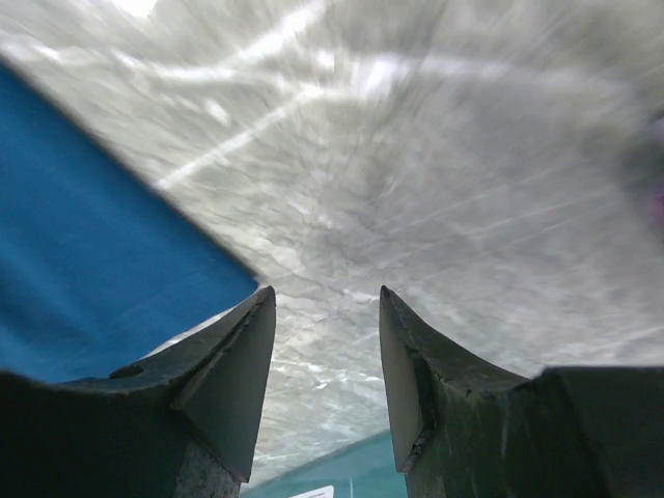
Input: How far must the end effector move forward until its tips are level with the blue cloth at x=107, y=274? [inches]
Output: 0.9in
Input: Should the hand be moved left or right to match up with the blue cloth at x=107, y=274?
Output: left
